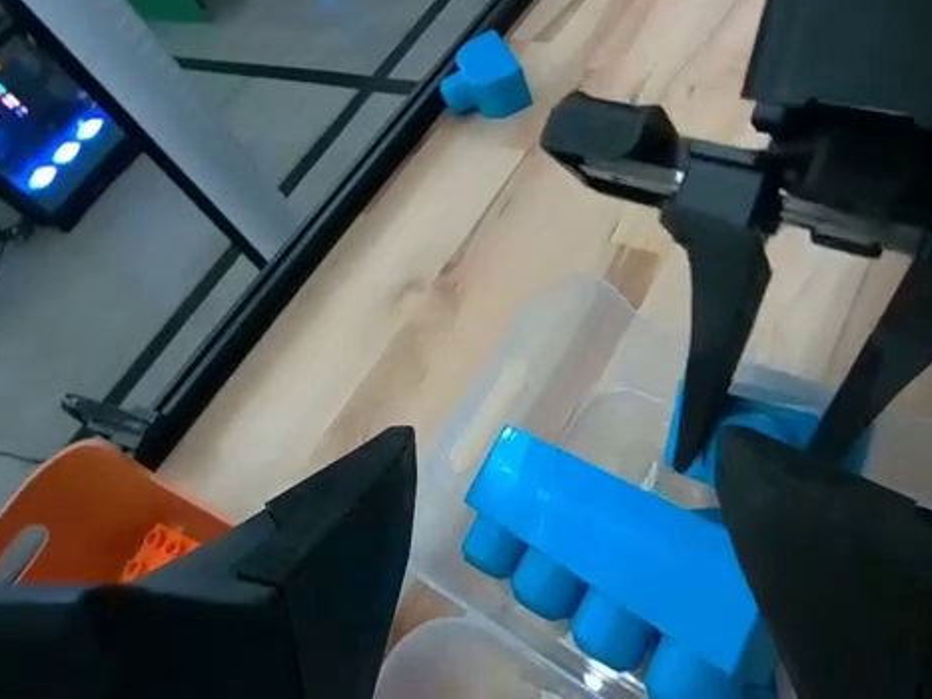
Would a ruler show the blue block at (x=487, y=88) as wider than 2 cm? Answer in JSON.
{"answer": true}
